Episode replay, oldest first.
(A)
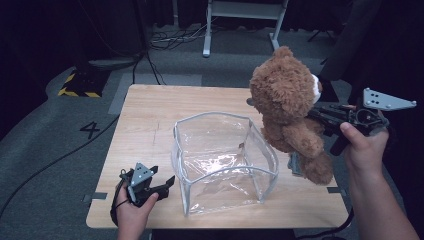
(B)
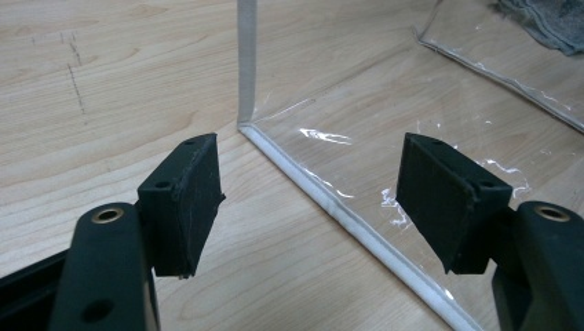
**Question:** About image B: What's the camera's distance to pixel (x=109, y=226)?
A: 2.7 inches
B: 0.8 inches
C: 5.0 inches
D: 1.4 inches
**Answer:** A

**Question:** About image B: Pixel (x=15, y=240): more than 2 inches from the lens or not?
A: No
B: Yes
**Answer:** B

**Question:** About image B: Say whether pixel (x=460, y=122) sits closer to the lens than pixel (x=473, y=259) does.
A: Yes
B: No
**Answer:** B

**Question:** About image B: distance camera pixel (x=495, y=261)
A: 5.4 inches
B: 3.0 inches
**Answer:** B

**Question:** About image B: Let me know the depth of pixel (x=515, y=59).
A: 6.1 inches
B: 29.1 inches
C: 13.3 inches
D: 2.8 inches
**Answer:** C

